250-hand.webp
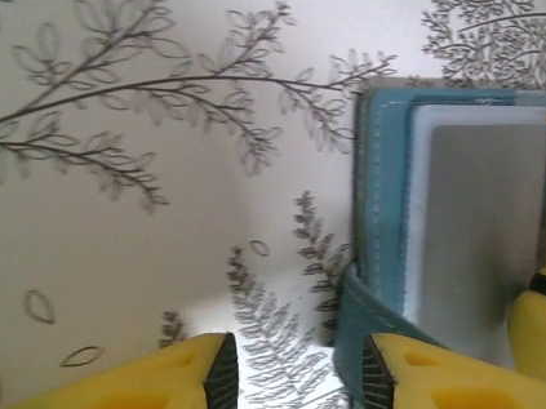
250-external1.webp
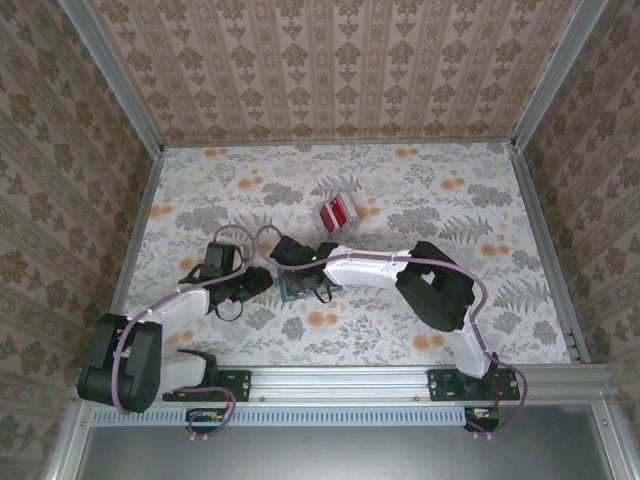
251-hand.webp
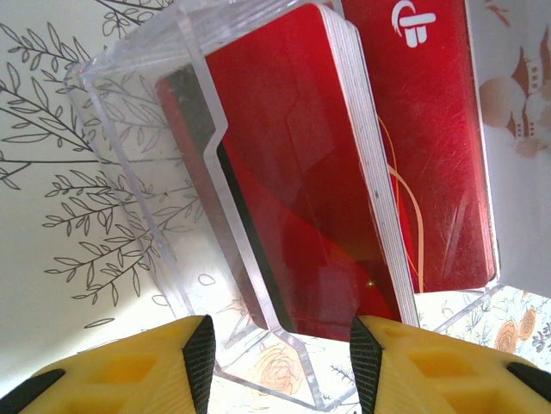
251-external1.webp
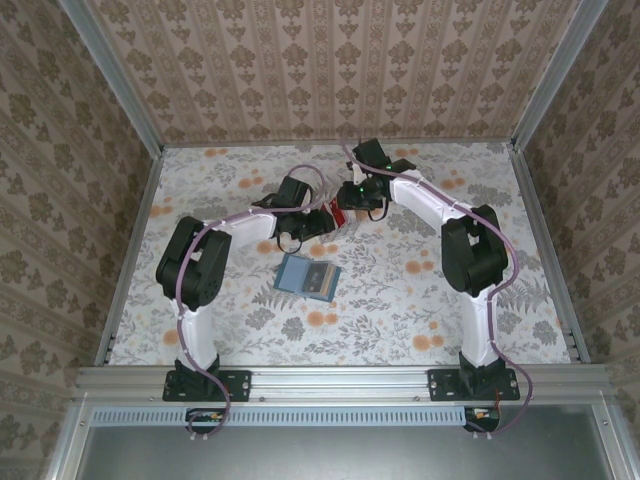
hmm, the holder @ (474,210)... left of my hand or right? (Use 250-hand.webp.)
right
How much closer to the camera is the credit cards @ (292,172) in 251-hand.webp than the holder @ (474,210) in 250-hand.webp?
0.059 meters
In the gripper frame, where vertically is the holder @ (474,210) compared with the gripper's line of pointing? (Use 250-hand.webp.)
up: 0.002 meters
